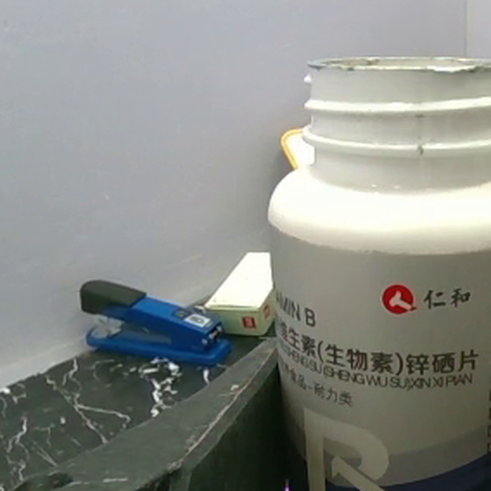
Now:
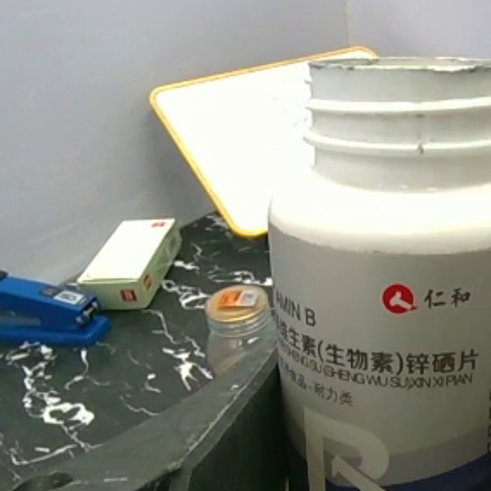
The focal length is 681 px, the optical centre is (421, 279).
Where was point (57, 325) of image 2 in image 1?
[185, 345]
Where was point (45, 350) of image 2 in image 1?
[173, 366]
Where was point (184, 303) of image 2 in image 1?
hidden
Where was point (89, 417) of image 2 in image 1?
hidden
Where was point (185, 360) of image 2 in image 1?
hidden
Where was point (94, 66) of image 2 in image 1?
[235, 111]
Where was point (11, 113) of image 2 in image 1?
[162, 150]
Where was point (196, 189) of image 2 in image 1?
hidden
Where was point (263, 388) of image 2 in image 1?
on the gripper
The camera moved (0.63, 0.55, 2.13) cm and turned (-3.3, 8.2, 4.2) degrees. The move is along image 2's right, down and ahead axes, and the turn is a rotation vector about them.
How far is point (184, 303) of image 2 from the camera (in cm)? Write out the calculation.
Match in image 1: hidden, so can't triangulate
Depth by eye ≈ 61.3 cm
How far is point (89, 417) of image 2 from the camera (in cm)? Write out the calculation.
Match in image 1: hidden, so can't triangulate
Depth by eye ≈ 48.1 cm
